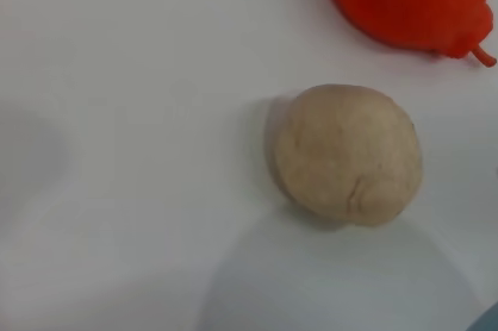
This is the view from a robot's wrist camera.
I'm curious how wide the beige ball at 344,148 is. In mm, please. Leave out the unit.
59
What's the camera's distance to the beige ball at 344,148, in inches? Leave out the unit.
11.1
